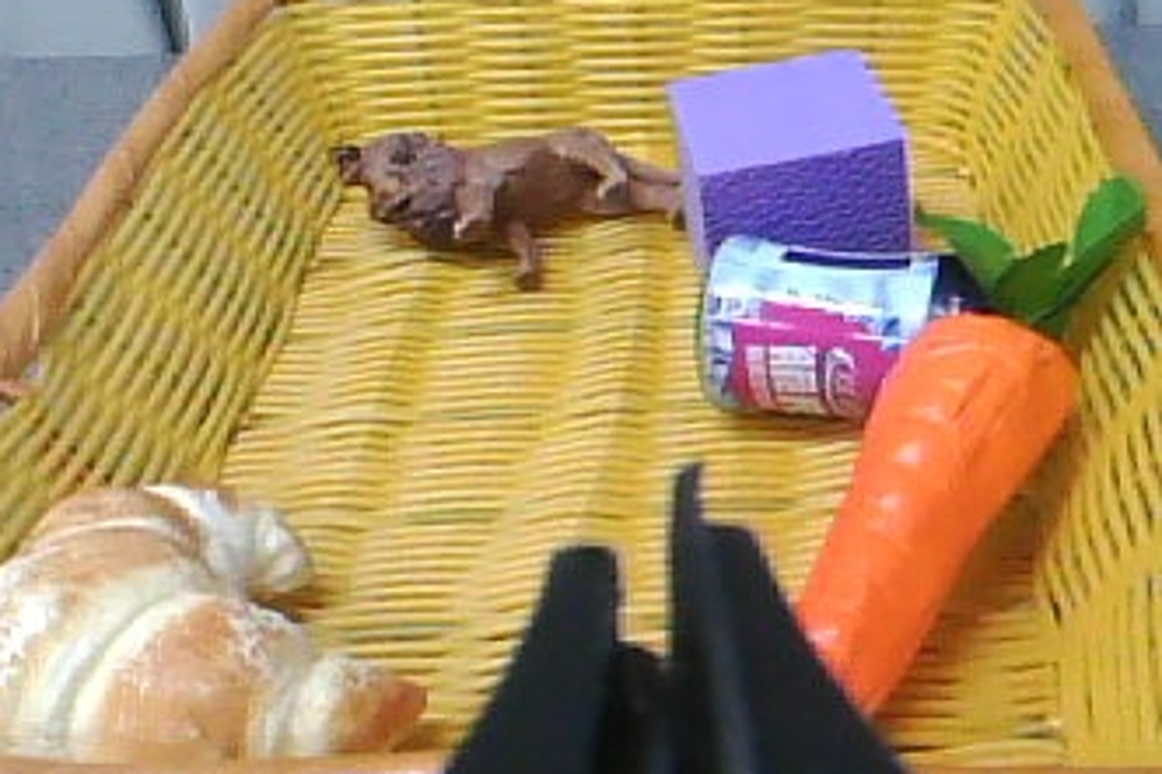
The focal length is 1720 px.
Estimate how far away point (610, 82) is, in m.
0.613
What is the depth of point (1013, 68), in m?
0.569
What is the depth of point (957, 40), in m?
0.603
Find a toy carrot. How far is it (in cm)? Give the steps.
Position in the image: (974, 397)
Edge pixels: (876, 402), (1037, 461)
Size in pixels = √((1037 - 876)² + (461 - 402)²) = 171 px
Real size ≈ 3.7 cm
Distance from the camera = focal length · real size / size in pixels = 1720 · 3.7 / 171 = 37.2 cm
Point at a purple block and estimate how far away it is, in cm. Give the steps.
Position in the image: (796, 148)
Edge pixels: (684, 176), (906, 146)
Size in pixels = √((906 - 684)² + (176 - 146)²) = 224 px
Real size ≈ 6.2 cm
Distance from the camera = focal length · real size / size in pixels = 1720 · 6.2 / 224 = 47.6 cm
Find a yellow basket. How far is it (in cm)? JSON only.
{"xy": [1139, 656], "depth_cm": 33.5}
